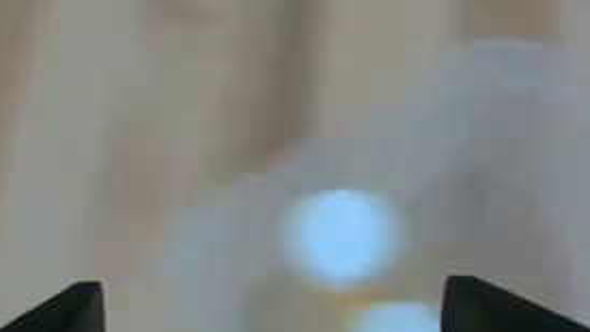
pixel (367, 102) z-depth: 27.6 cm.
pixel (461, 98) vs pixel (334, 270) depth delta: 9.0 cm.
pixel (268, 210) distance to camera: 26.0 cm.
pixel (367, 102) / pixel (334, 270) distance: 10.8 cm.
depth margin pixel (104, 65) over pixel (455, 225): 4.2 cm.
Distance (pixel (423, 130), pixel (461, 98)): 2.0 cm.
measured distance pixel (268, 210) to pixel (455, 225): 6.6 cm.
